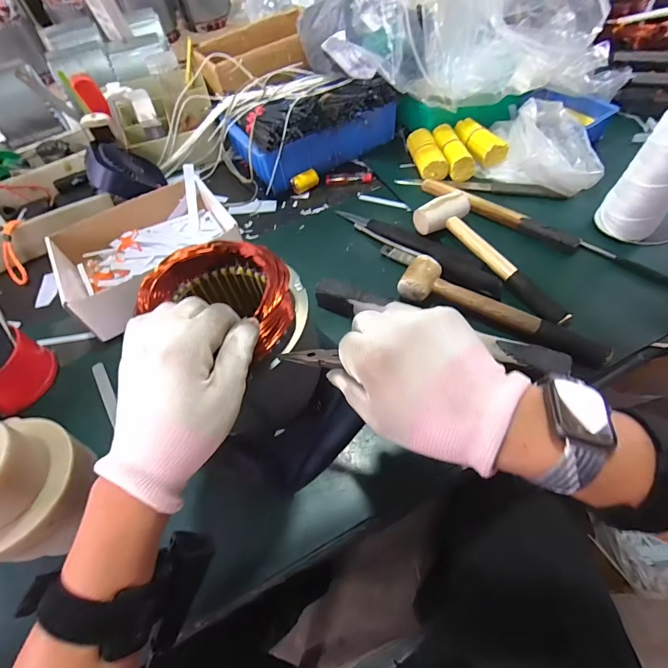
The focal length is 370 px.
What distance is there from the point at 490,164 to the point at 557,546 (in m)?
0.60

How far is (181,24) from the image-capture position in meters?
1.21

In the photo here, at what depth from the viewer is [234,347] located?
26.6 centimetres

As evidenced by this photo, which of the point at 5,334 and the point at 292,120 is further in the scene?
the point at 292,120

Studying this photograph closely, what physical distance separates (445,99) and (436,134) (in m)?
0.07

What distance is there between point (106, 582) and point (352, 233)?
525mm

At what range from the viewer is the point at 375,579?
0.95 m

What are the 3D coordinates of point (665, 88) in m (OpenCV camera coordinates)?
(0.680, -0.503, 0.754)

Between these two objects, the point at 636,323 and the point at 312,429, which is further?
the point at 636,323

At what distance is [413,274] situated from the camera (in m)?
0.49

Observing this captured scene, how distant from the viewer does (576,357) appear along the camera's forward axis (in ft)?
1.40

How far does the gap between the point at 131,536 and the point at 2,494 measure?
0.15 metres

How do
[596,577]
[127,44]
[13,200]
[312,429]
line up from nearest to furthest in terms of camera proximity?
1. [312,429]
2. [596,577]
3. [13,200]
4. [127,44]

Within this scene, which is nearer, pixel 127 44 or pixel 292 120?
pixel 292 120

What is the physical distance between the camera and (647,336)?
17.78 inches

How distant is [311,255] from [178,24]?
115.7cm

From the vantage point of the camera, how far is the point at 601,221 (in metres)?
0.55

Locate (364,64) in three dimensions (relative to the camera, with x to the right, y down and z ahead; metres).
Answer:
(0.054, -0.462, 0.640)

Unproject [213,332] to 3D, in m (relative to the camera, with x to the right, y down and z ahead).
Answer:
(-0.084, -0.001, 0.260)

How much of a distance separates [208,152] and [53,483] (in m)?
0.68

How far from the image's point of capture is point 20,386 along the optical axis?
472 mm

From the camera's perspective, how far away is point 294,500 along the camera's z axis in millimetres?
383

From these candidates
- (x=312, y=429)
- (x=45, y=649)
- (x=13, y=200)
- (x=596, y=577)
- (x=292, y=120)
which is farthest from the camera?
(x=13, y=200)
